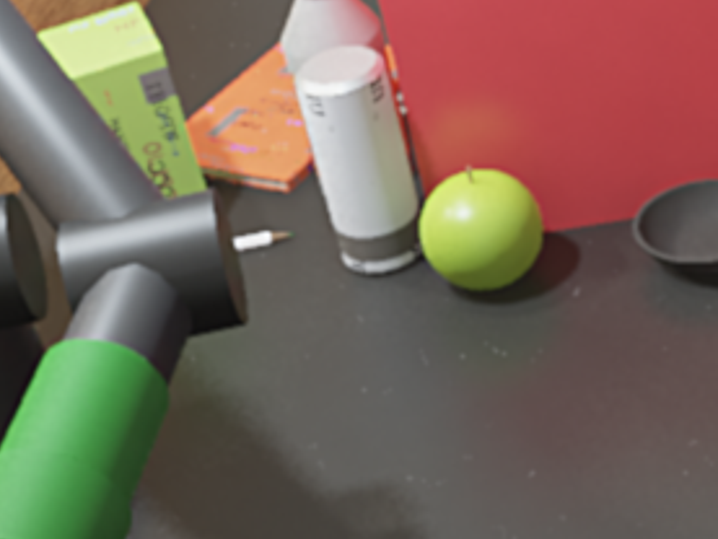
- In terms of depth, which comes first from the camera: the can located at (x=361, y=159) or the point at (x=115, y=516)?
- the point at (x=115, y=516)
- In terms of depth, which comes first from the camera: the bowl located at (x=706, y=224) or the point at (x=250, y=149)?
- the bowl located at (x=706, y=224)
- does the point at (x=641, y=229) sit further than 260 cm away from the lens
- no
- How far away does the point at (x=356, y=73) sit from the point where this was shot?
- about 108.4 cm
